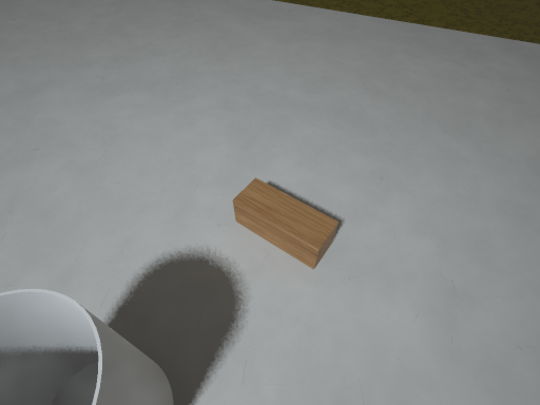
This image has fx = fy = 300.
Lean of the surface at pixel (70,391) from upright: 90 degrees
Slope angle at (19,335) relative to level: 90 degrees
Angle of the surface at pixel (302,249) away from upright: 0 degrees
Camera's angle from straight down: 39 degrees
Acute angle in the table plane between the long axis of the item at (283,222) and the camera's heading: 54 degrees
